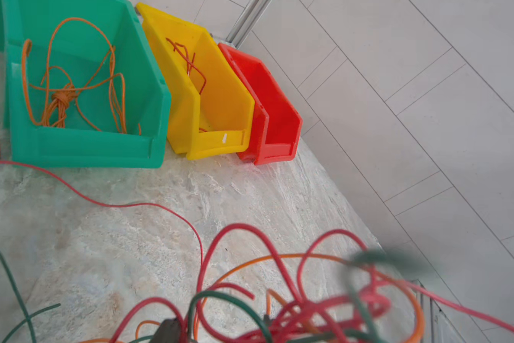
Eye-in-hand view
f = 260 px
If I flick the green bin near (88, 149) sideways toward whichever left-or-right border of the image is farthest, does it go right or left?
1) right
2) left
1
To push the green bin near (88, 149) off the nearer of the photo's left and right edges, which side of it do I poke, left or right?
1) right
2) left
1
